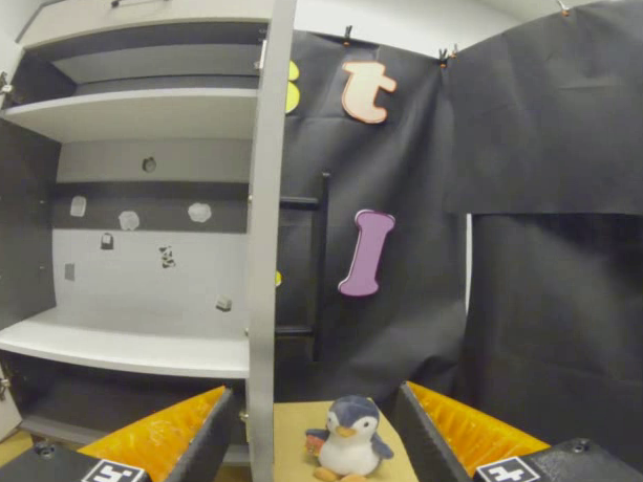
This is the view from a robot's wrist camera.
Input: How far are the spot at pixel [344, 41] and the spot at pixel [344, 327] from each other?
A: 107.5 cm
B: 181.6 cm
Output: A: 107.5 cm
Input: dist the spot at pixel [202, 188] to the spot at pixel [206, 169]?
A: 4.5 cm
B: 7.0 cm
C: 2.9 cm
D: 10.8 cm
Output: A: 4.5 cm
Input: depth from camera for the spot at pixel [344, 41]
A: 175.5 cm
B: 95.6 cm
Output: B: 95.6 cm
Input: Which sits further from the lens, the spot at pixel [344, 327] or the spot at pixel [202, 188]?
A: the spot at pixel [344, 327]
B: the spot at pixel [202, 188]
Output: A: the spot at pixel [344, 327]
Input: How far are the spot at pixel [357, 193] and the spot at pixel [438, 307] from each other?
A: 96.3 cm
B: 49.6 cm
C: 25.5 cm
D: 13.2 cm
Output: B: 49.6 cm
Input: What depth would a depth sensor at the camera report for the spot at pixel [438, 307]?
A: 22.5 cm
B: 102.7 cm
C: 61.9 cm
D: 37.4 cm
Output: B: 102.7 cm
